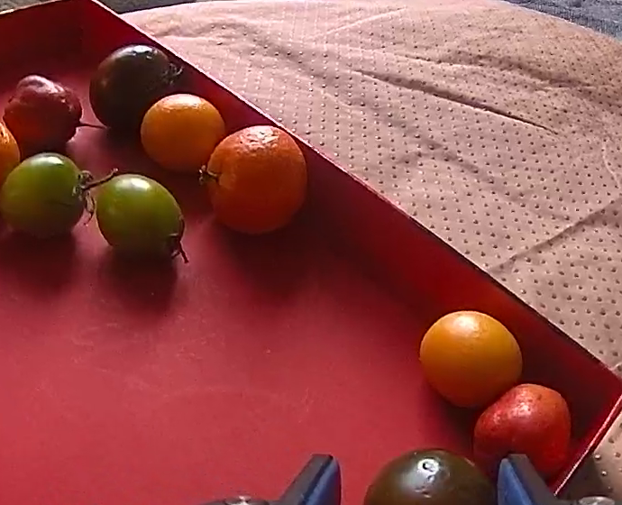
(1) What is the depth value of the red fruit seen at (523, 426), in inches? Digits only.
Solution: 7.1
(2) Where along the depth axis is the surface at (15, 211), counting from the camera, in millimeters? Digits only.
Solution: 228
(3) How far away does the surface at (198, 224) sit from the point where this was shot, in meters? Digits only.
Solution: 0.260
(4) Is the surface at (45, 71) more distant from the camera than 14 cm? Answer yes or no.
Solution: Yes.
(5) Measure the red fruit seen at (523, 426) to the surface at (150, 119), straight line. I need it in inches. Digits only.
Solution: 7.4
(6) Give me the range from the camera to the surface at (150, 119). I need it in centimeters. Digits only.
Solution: 27.1
